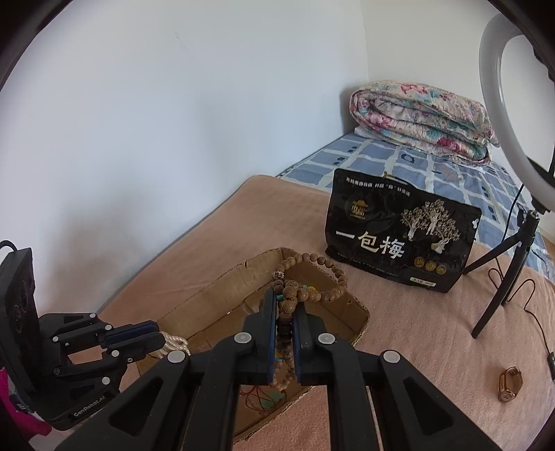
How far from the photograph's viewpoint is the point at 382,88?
66.7cm

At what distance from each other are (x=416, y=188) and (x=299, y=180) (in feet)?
1.306

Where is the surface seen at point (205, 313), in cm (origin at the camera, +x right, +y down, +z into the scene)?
(-10.4, 10.2, 27.4)

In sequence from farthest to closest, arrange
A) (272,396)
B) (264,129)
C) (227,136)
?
(264,129), (227,136), (272,396)

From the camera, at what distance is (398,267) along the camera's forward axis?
0.292 metres

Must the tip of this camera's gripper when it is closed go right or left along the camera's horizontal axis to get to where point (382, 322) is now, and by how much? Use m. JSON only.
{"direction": "right", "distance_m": 0.146}

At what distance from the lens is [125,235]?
34.9 centimetres

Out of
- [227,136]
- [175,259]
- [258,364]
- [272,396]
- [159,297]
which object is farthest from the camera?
[227,136]

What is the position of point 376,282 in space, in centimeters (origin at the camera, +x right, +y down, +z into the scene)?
(15.5, 6.7, 31.3)

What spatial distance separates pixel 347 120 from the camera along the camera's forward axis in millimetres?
939

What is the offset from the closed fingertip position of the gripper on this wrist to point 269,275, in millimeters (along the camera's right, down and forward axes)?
(-16, 16, 194)

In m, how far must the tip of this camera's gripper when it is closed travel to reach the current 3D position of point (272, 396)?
0.165

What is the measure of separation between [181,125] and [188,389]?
1.469ft

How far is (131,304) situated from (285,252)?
30.8 cm

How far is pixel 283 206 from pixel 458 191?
59.3 cm

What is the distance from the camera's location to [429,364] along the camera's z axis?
197 millimetres

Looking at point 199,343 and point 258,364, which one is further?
point 199,343

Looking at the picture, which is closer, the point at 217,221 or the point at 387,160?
the point at 217,221

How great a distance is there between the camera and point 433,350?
0.689ft

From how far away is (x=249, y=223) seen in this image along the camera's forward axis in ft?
1.479

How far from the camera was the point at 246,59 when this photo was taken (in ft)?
1.262

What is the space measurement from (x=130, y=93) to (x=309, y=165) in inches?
22.77

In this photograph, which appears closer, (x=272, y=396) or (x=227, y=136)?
(x=272, y=396)

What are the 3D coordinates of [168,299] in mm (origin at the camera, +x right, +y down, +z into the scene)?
(-192, 102, 326)

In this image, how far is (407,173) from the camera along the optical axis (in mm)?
595

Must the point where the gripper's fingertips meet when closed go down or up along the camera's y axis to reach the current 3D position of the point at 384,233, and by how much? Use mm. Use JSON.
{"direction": "up", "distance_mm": 46}

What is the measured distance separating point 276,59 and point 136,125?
17.17 inches
